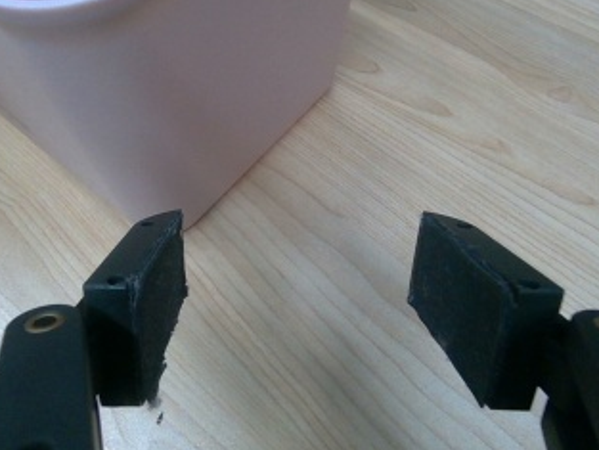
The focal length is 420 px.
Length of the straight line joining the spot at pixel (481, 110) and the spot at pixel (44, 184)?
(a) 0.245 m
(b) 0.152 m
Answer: a
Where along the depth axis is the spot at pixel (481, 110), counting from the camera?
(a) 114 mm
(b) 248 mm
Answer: b
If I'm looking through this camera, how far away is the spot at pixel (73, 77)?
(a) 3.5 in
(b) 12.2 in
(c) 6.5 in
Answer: a
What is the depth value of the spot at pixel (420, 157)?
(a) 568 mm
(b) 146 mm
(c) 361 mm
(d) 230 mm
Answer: d
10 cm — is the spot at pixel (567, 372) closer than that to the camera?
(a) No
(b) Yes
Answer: b
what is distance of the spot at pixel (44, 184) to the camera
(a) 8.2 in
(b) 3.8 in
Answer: a
